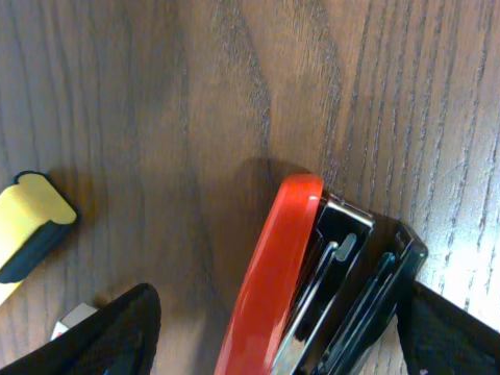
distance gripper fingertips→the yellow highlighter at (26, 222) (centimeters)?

Around 8.2 centimeters, I'd say.

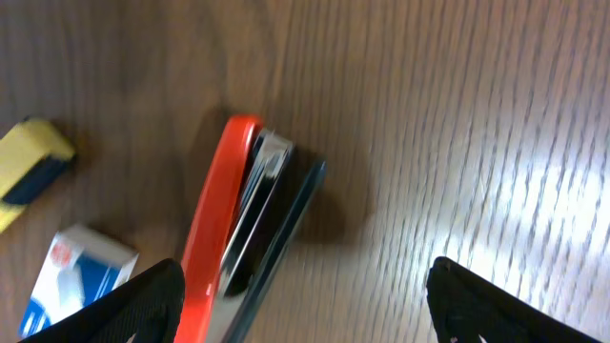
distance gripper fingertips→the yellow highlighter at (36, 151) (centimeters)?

Around 11.7 centimeters, I'd say.

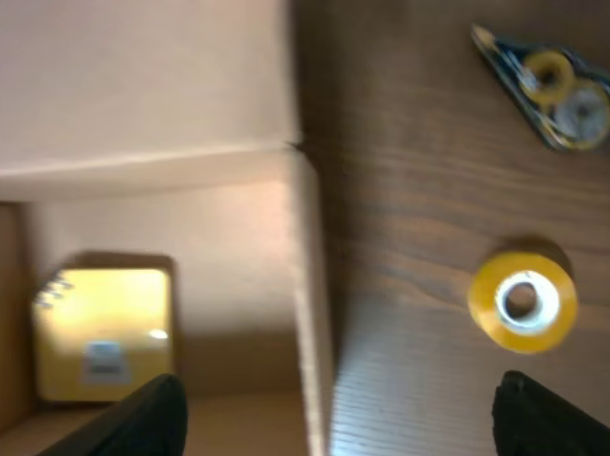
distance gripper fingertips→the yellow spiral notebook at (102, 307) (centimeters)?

Around 21.7 centimeters, I'd say.

